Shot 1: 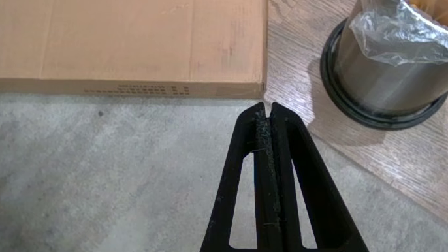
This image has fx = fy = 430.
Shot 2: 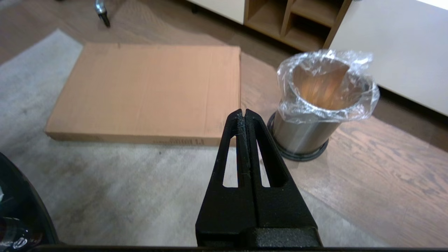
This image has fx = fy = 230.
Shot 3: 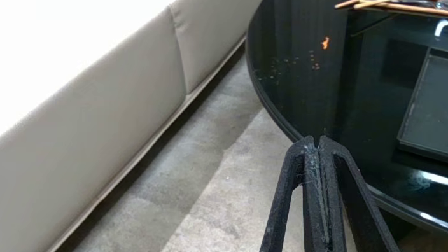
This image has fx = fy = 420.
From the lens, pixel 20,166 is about 71.8 cm away.
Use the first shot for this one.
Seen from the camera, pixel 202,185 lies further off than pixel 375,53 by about 23.7 cm.
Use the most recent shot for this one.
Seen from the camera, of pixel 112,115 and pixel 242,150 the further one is pixel 242,150.
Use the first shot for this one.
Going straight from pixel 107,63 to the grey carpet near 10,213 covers 30.7 cm.
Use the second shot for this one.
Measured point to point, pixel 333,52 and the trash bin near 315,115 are 21.6 cm apart.
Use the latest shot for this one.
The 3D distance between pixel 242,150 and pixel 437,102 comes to 69.7 cm.
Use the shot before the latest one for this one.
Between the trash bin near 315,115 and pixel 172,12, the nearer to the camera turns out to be the trash bin near 315,115.
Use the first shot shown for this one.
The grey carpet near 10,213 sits 72.7 cm from the camera.
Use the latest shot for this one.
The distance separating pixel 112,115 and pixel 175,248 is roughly 33.8 cm.
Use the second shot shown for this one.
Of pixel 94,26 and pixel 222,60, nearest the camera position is pixel 222,60.
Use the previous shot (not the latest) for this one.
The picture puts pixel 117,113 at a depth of 83.7 cm.
